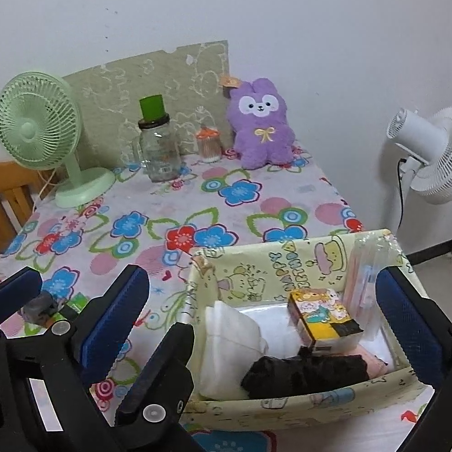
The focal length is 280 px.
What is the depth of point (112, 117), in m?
0.646
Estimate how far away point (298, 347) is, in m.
0.250
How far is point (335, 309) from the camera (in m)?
0.247
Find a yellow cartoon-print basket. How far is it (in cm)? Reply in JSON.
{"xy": [310, 401], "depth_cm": 13.0}
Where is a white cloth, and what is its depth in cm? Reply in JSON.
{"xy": [228, 333], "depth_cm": 20.9}
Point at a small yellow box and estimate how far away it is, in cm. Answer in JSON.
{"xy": [323, 315], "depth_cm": 23.1}
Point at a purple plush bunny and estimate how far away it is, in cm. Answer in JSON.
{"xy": [262, 125], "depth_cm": 60.1}
